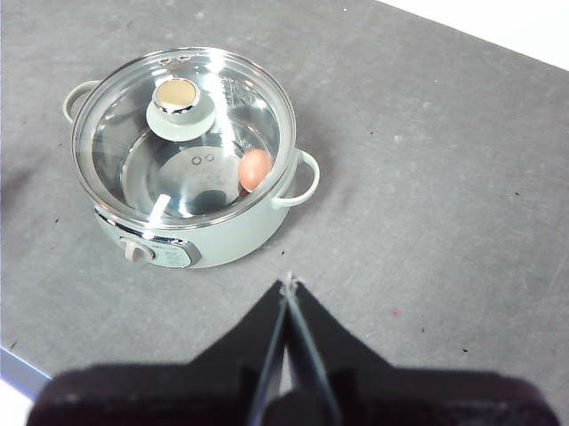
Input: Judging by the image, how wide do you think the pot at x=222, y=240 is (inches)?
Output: Somewhere near 8.8 inches.
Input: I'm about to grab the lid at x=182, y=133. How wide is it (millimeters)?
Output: I'd put it at 233 millimeters.
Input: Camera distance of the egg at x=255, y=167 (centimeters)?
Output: The depth is 47.6 centimeters.
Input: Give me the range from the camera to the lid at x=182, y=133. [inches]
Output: Its depth is about 15.4 inches.
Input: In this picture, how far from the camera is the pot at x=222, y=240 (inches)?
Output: 16.6 inches.
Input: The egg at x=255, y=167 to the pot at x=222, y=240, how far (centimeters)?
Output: The distance is about 10.4 centimeters.
